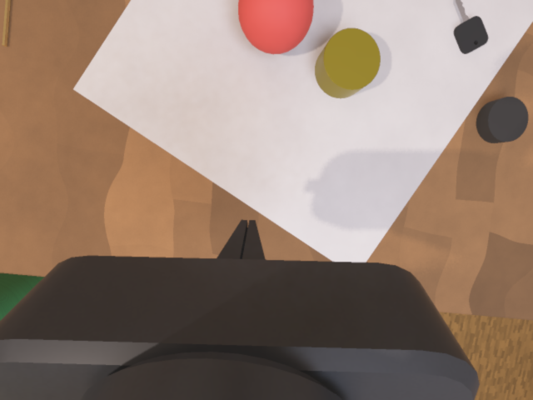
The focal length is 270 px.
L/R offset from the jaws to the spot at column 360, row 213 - 10 centimeters to the right.
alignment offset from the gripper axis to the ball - 1 centimeter to the right / 9 centimeters up.
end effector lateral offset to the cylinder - 7 centimeters to the right.
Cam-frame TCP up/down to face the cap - Up.
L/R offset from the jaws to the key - 19 centimeters to the right.
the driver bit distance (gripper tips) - 26 centimeters.
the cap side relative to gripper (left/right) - Right.
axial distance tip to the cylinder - 13 centimeters.
